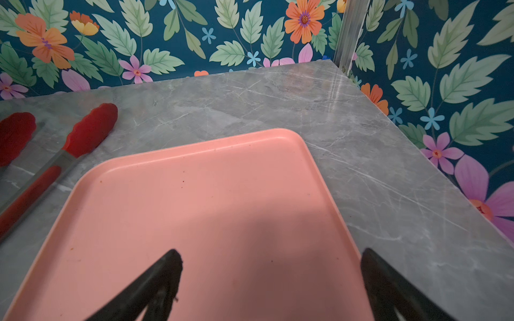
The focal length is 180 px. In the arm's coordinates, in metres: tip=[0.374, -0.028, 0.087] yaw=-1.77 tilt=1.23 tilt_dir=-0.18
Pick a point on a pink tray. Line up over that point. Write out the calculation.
Pink tray: pixel (233, 201)
Going straight down, the gripper lands at: (271, 286)
Gap right in the picture ≈ -0.039 m
Gap up in the picture ≈ 0.073 m
Picture right, in the arm's axes = (cos(yaw), sin(yaw)) = (cos(-1.77), sin(-1.77)) = (-0.198, -0.980)
Picture up, in the arm's axes = (-sin(yaw), cos(yaw)) = (0.980, -0.198)
Move = gap right × picture right + gap up × picture up = -0.039 × (-0.198, -0.980) + 0.073 × (0.980, -0.198) = (0.079, 0.024) m
Goal = tip + move = (0.374, -0.028) + (0.079, 0.024) = (0.453, -0.004) m
Length of the move = √(0.079² + 0.024²) = 0.083 m
Lined up before the move (within 0.02 m)? 0.083 ≥ 0.02, so no
